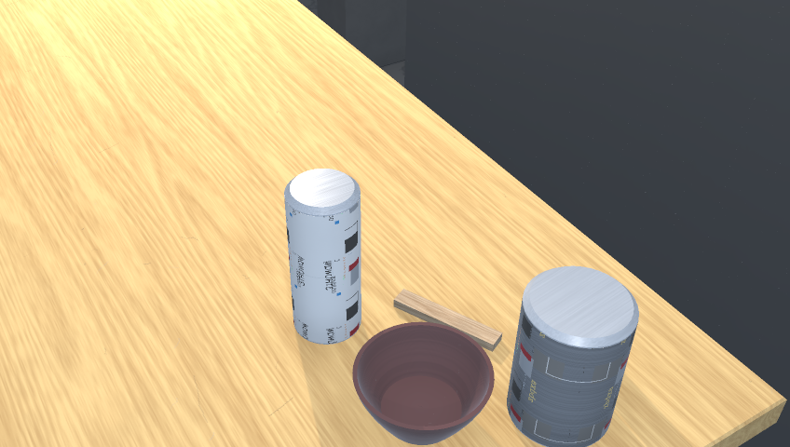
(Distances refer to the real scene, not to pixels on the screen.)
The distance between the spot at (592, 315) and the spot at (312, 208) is 197 mm.
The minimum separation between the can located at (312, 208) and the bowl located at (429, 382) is 39 mm.
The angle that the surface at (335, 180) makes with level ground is 0°.
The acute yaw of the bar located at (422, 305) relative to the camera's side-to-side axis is 32°.
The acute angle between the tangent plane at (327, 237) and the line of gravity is 0°.
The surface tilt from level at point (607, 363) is 90°.
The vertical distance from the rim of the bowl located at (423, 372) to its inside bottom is 36 mm.
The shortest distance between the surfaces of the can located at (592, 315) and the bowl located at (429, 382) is 13 mm.
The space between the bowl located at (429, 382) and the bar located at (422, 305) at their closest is 44 mm.
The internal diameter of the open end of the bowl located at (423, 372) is 90 mm.
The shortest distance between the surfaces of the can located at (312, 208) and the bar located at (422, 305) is 29 mm.
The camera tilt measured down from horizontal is 39°.
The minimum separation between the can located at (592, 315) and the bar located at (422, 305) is 33 mm.
